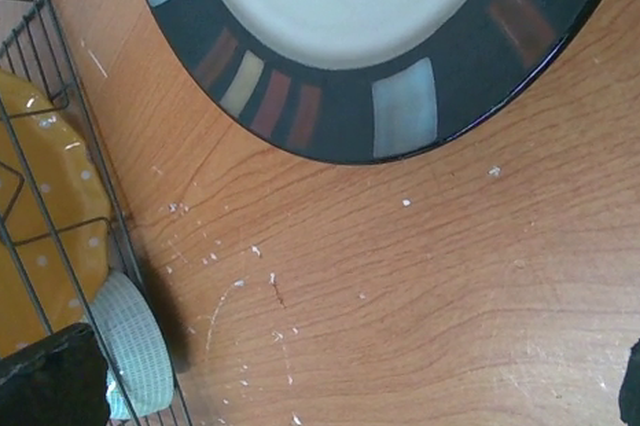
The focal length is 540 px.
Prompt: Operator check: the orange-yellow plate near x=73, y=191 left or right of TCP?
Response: That's left.

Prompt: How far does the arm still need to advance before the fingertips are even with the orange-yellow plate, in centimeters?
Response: Looks like 25.6 centimetres.

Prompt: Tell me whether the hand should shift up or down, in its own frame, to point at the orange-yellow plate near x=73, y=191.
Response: You'd move down.

